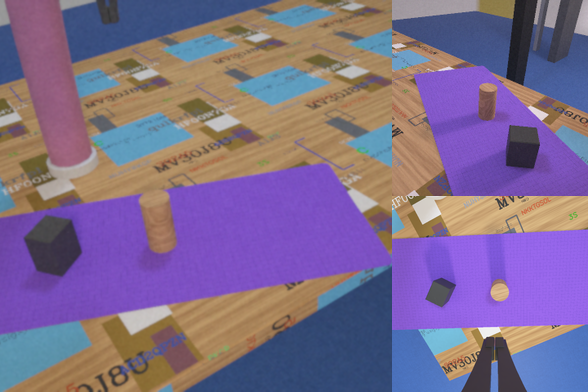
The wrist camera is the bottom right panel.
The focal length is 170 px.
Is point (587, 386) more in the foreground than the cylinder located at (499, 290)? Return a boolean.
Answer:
false
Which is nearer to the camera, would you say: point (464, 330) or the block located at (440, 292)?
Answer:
the block located at (440, 292)
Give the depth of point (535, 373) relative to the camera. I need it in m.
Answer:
1.350 m
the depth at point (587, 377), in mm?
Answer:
1342 mm
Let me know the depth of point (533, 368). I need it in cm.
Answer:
134.1 cm
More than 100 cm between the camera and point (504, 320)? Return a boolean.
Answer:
false
